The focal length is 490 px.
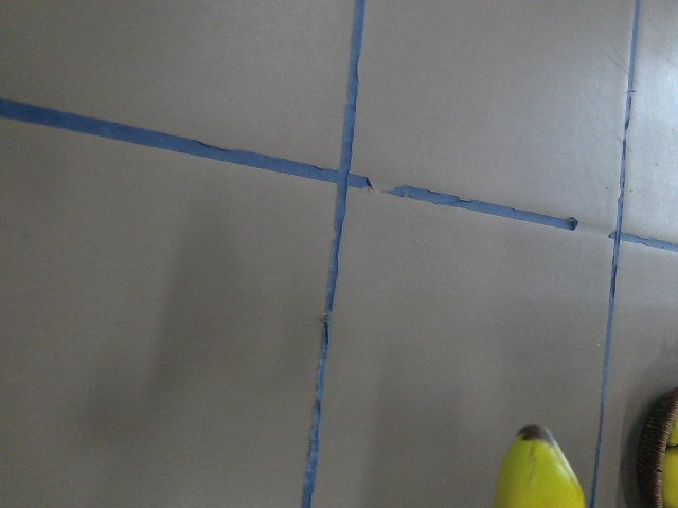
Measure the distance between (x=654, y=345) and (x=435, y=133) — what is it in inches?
17.85

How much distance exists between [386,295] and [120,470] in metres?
0.224

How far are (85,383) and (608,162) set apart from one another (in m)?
0.574

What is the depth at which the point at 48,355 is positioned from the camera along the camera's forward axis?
0.277 meters

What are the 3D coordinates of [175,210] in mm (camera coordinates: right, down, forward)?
(-104, -30, 312)

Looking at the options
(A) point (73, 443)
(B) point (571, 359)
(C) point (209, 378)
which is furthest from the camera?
(B) point (571, 359)

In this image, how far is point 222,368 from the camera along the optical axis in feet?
1.090

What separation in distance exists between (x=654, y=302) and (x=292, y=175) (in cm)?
54.2

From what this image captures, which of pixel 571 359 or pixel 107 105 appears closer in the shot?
pixel 107 105

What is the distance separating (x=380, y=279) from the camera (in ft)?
1.317

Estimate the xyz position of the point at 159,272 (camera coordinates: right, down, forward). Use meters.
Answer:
(-0.112, 0.010, 0.308)

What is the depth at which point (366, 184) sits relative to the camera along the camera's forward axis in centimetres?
39.0

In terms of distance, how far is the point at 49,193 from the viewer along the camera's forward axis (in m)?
0.275

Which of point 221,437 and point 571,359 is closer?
point 221,437

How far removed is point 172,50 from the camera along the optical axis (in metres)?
0.308

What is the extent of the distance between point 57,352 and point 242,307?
4.40 inches

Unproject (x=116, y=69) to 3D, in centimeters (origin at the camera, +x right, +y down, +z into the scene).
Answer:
(-13.2, -11.1, 29.1)

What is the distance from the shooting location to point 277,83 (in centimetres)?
34.6

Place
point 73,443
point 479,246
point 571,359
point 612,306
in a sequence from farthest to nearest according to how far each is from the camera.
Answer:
point 612,306
point 571,359
point 479,246
point 73,443

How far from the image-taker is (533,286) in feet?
1.662

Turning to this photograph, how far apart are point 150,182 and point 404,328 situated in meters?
0.231

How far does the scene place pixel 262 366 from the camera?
347 millimetres
